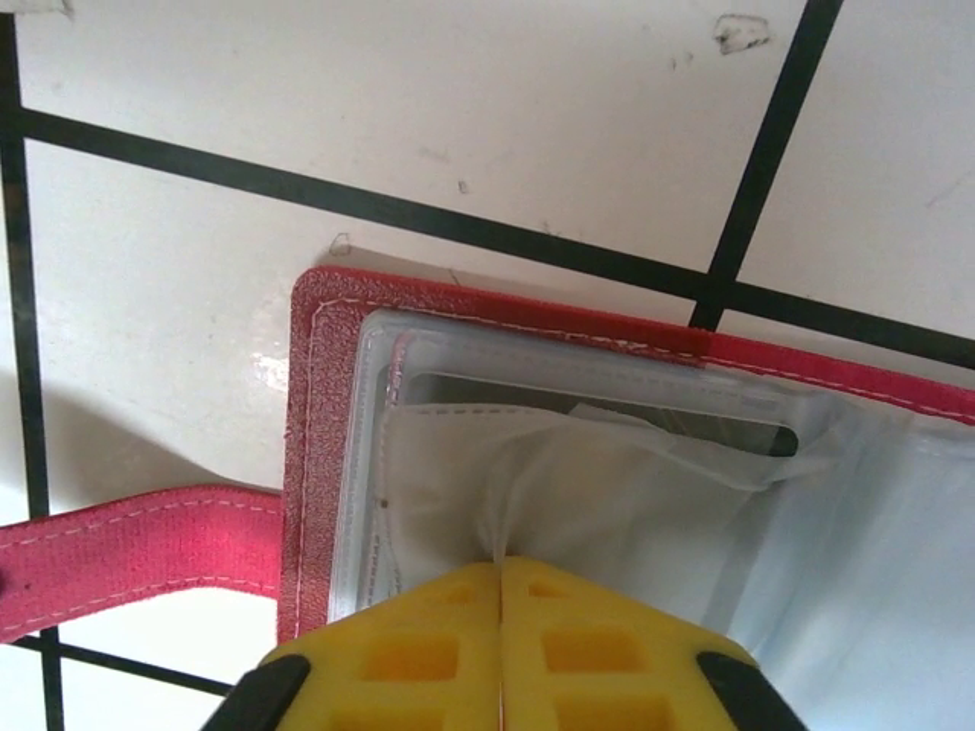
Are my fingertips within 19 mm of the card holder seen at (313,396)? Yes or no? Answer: no
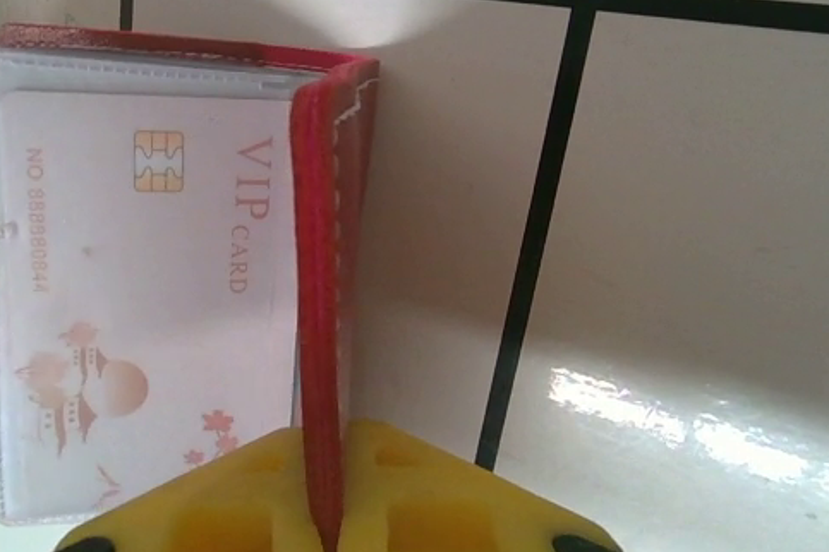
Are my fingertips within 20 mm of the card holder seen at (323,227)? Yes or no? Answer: no
